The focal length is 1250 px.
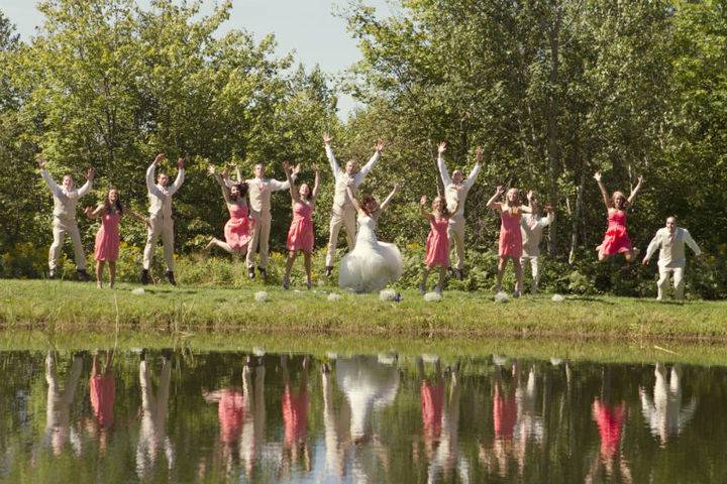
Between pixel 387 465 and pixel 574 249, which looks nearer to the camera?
pixel 387 465

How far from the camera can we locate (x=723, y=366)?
19438 millimetres

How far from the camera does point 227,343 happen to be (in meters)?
21.1

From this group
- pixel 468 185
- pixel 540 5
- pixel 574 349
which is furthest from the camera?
pixel 540 5

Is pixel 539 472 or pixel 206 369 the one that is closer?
pixel 539 472

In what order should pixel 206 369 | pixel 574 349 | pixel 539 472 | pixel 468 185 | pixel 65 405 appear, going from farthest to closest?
1. pixel 468 185
2. pixel 574 349
3. pixel 206 369
4. pixel 65 405
5. pixel 539 472

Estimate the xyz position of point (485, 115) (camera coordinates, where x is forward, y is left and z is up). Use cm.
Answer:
(3188, -310, 322)

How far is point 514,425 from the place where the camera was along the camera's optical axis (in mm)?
13648

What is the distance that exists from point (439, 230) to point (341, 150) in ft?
93.7

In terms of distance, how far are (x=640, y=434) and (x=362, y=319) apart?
408 inches

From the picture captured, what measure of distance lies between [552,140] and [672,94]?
3.60 meters

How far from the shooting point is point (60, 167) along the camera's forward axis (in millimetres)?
42688

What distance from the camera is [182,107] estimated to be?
4538 centimetres

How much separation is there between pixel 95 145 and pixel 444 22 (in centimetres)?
1673

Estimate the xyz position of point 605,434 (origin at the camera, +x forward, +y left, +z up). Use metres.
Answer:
(13.17, -2.54, -2.02)

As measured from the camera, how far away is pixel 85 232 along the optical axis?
143ft

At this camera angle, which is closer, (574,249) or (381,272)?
(381,272)

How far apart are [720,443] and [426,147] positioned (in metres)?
26.1

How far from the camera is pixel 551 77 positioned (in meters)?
31.5

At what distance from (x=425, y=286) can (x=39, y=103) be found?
71.2 ft

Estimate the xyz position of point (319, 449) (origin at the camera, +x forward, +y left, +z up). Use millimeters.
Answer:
(11891, 417, -1969)

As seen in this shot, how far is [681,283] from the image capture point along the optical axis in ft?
89.4

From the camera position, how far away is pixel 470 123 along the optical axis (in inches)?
1382
